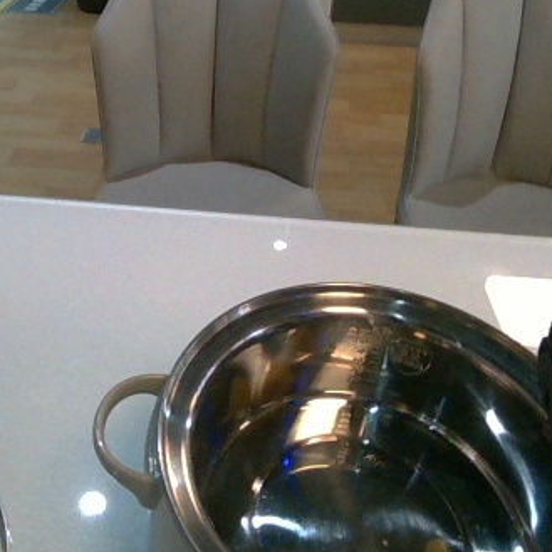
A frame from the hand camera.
how far ahead of the gripper tips is the pot at [220, 351] along its axis
229 mm or so.
